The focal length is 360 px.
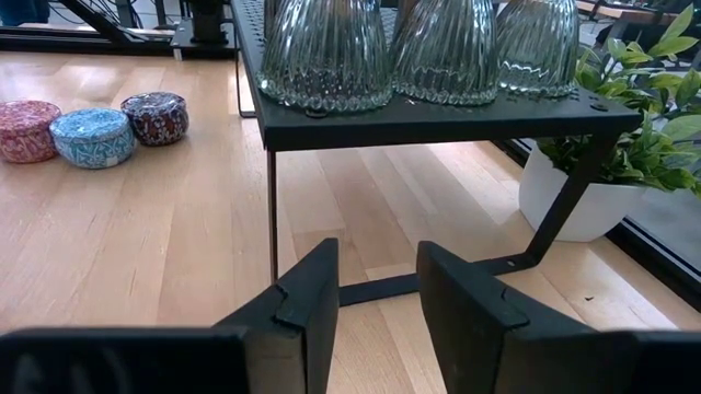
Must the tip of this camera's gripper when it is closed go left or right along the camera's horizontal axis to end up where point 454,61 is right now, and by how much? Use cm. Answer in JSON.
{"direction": "right", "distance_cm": 4.2}

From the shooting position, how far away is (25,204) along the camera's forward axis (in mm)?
284

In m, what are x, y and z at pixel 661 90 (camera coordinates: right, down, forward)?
(0.245, -0.085, 0.277)

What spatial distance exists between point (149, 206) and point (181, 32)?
1.612 ft

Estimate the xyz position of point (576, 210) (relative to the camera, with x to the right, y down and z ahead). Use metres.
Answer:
(0.187, 0.011, 0.291)

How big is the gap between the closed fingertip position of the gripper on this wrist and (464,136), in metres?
0.09

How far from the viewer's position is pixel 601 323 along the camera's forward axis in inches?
9.83

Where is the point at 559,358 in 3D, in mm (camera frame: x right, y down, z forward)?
(27, 21, 46)

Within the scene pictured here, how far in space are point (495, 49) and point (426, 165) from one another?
0.729 ft

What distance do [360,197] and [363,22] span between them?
20.1cm

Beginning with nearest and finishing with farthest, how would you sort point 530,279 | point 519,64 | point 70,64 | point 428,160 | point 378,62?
point 378,62 < point 519,64 < point 530,279 < point 428,160 < point 70,64

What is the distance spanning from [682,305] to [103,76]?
0.72 metres

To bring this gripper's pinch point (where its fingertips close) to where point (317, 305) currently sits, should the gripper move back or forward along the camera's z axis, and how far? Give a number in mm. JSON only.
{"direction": "back", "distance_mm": 41}

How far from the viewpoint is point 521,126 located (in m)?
0.18

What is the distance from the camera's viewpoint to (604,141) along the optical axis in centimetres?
21.4

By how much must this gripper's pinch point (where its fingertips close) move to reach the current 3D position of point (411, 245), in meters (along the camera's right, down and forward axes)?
(0.041, 0.021, 0.186)

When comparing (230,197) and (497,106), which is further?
(230,197)

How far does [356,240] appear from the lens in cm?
29.3

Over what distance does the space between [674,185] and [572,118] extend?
136 millimetres

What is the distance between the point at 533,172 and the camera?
0.32 m

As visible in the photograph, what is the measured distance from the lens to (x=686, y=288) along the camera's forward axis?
28.0 cm

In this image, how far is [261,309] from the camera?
0.06 meters

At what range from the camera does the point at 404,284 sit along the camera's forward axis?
0.26m

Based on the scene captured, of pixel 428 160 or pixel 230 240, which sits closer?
pixel 230 240

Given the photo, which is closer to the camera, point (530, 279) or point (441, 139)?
point (441, 139)

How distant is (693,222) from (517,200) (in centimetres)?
16.2

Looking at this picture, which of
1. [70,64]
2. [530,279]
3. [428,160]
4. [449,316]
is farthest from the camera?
[70,64]
